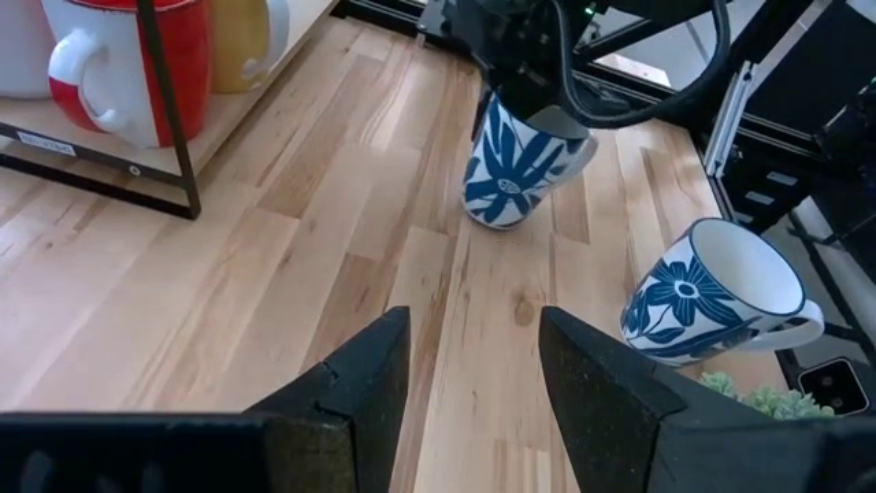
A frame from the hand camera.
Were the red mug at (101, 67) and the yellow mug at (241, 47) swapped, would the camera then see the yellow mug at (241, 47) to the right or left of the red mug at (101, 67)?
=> left
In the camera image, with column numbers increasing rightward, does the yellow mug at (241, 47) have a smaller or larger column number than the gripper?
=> smaller
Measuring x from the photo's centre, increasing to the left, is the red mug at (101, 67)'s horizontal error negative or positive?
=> positive
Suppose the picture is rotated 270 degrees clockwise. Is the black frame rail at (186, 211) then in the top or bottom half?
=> bottom
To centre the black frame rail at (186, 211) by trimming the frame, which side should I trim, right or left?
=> right
